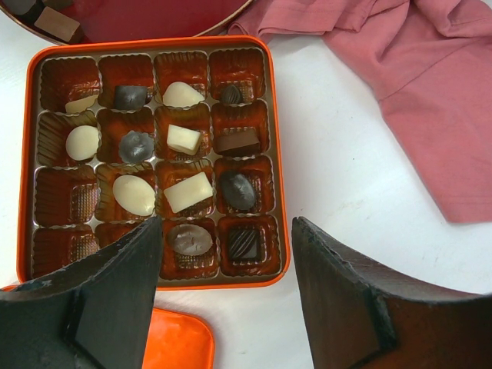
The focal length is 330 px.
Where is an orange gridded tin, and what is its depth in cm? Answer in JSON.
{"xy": [74, 219], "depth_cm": 26.2}
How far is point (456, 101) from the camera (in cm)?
29.5
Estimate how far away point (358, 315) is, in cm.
7.3
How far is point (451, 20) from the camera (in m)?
0.297
